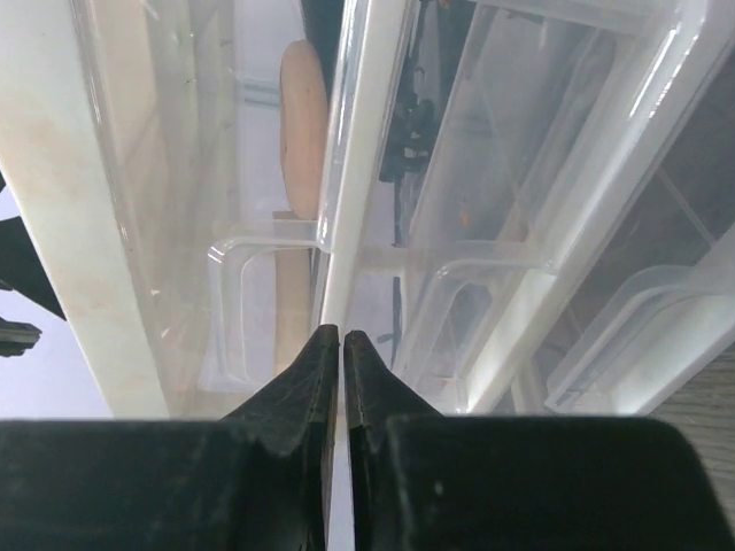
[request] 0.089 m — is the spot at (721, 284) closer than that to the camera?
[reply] No
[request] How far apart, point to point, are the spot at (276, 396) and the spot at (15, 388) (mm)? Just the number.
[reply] 716
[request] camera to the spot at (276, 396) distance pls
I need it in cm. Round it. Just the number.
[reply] 9
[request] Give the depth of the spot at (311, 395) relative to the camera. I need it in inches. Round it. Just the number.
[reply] 4
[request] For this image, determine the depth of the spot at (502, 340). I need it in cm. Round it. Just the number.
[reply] 18
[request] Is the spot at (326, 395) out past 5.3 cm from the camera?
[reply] Yes
